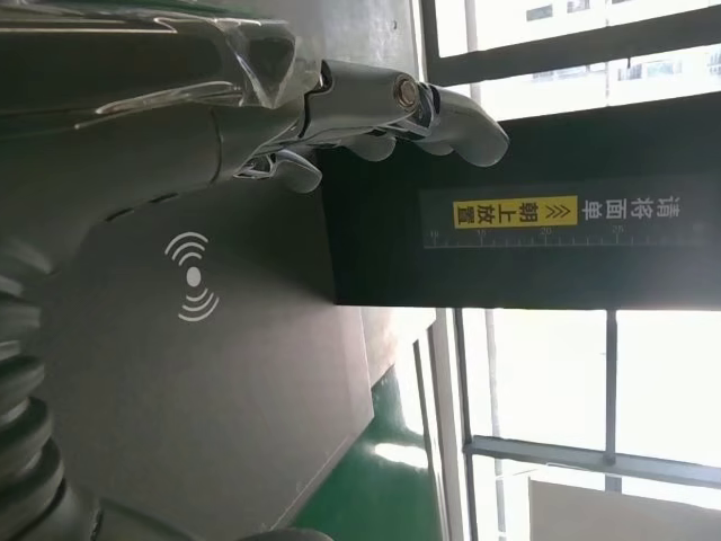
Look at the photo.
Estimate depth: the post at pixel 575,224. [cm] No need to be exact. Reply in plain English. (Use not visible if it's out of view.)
The estimated depth of the post at pixel 575,224 from the camera is 35 centimeters.
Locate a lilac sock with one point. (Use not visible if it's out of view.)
not visible
